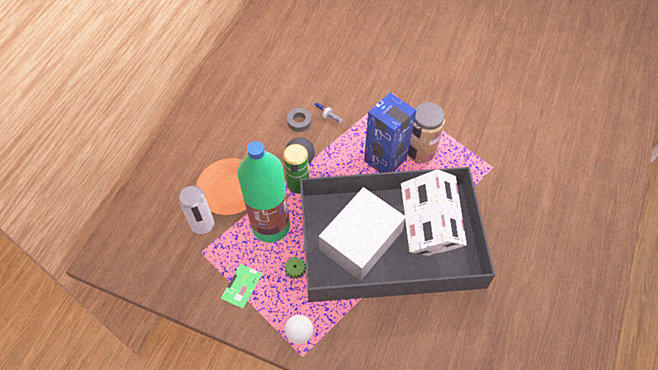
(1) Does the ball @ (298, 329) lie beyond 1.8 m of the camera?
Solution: no
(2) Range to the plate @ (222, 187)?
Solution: 1.38 m
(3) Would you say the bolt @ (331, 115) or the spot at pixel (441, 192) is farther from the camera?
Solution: the bolt @ (331, 115)
